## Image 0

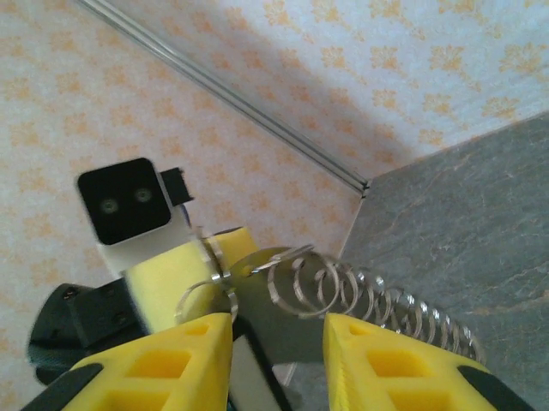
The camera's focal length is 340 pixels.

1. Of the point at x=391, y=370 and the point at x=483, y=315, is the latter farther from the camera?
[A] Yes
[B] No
A
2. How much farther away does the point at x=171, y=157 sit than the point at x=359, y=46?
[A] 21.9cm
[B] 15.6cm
A
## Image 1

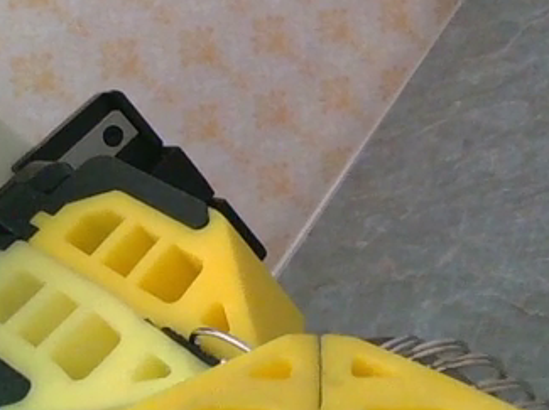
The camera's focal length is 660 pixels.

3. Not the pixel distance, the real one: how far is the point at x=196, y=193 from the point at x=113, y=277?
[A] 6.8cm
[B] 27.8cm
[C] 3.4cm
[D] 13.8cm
A
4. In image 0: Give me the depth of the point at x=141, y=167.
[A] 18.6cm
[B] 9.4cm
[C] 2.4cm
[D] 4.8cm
A
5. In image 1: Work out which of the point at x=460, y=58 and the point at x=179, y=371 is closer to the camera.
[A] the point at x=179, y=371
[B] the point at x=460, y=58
A
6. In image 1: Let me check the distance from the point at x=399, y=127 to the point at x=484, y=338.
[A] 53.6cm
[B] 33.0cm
B
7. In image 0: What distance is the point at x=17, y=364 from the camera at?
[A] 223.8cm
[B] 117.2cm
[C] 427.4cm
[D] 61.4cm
D
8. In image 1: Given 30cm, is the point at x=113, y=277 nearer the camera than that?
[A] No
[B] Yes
B
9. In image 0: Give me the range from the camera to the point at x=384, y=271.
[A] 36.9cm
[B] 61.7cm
B
